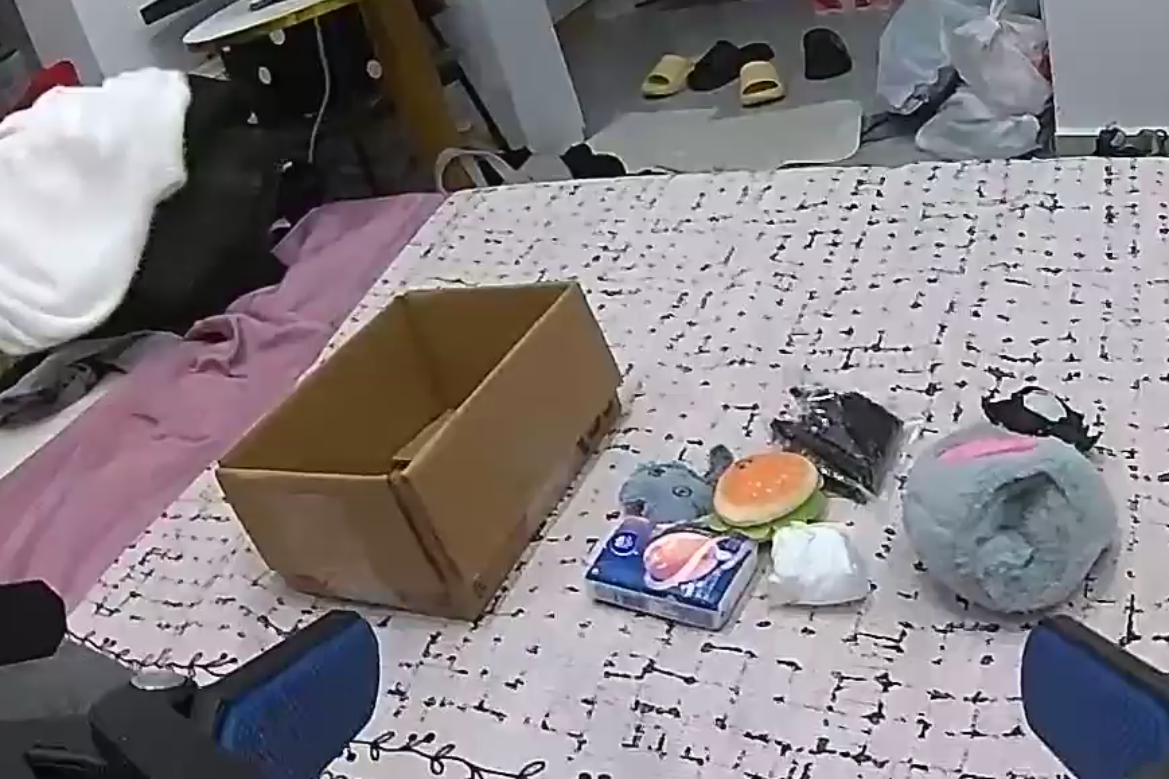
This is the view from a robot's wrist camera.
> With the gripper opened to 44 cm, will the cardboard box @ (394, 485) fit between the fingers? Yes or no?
yes
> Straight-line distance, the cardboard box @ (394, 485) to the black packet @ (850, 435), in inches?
roughly 9.3 in
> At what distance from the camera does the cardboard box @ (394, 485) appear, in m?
roughly 0.454 m
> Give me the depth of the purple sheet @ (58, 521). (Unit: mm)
roughly 709 mm
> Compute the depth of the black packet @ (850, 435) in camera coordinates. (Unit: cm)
roughly 53.0 cm
